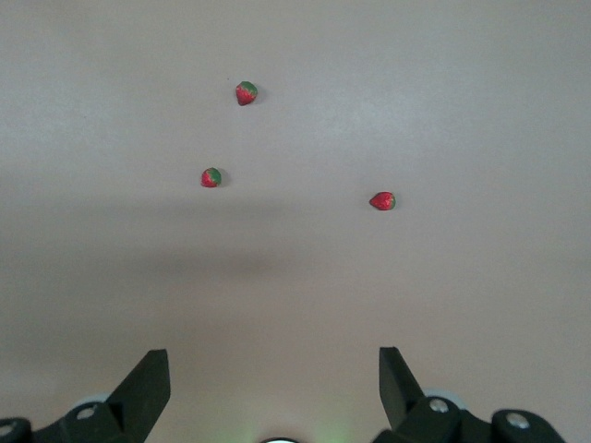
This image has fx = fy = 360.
> Does the spot at <314, 413> fall at a range of less than 40 centimeters from the camera?
1) No 2) Yes
1
> How far is the spot at <518, 211> away from the spot at <572, 257>?
1) 12.9 centimeters 2) 7.4 centimeters
1
> From the camera's point of view, is the spot at <198, 382> more than 30 centimeters away?
1) Yes 2) No
1
